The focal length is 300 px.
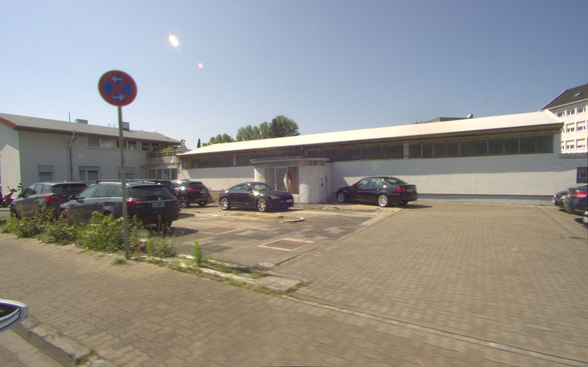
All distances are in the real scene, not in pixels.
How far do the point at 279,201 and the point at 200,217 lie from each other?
11.3 feet

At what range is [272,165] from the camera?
60.9ft

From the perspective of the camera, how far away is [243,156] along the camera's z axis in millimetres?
23877

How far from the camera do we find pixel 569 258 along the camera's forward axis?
566 cm

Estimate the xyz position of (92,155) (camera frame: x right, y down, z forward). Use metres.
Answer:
(-17.32, -2.80, 25.84)

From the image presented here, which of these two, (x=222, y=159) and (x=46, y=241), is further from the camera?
(x=222, y=159)

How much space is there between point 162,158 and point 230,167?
28.8 ft

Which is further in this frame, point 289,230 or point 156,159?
point 156,159

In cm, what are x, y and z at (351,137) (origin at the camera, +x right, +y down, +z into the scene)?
(374, -323, 1972)

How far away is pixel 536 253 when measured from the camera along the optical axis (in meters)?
6.01

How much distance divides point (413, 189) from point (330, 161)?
6345mm

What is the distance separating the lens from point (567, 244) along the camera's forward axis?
696 cm

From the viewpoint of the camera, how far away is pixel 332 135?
22644 millimetres

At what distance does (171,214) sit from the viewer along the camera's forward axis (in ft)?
28.5

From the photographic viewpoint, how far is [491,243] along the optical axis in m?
6.89

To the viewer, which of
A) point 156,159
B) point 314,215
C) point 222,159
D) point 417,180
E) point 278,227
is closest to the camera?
point 278,227

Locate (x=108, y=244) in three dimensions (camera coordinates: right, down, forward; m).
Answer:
(-3.70, 1.07, 6.00)

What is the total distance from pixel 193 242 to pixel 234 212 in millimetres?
6901

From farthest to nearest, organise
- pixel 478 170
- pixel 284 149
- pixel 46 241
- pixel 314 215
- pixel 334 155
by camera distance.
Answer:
pixel 284 149 → pixel 334 155 → pixel 478 170 → pixel 314 215 → pixel 46 241

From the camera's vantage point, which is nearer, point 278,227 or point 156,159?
point 278,227

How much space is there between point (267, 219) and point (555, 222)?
9699 millimetres

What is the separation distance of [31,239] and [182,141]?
2213 cm

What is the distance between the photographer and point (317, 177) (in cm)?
1637
